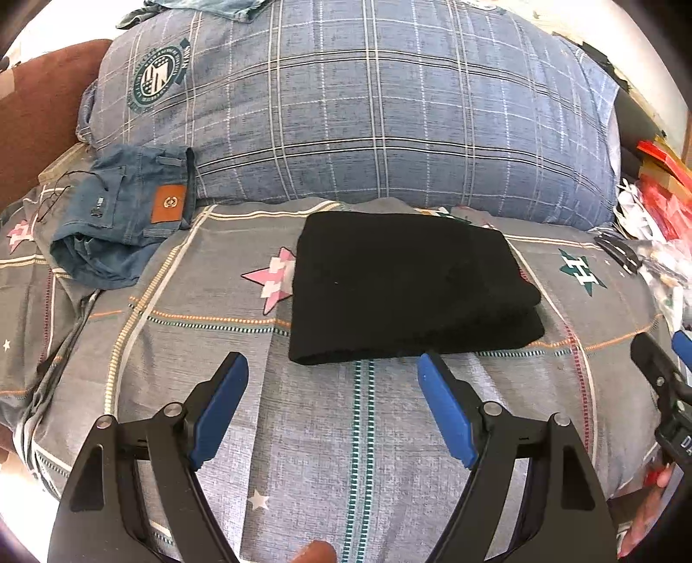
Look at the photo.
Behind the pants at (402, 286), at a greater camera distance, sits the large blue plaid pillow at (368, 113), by 15.1 cm.
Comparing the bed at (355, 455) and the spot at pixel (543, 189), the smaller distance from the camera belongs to the bed at (355, 455).
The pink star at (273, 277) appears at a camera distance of 27.1 cm.
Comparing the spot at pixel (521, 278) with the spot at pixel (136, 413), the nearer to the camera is the spot at pixel (136, 413).
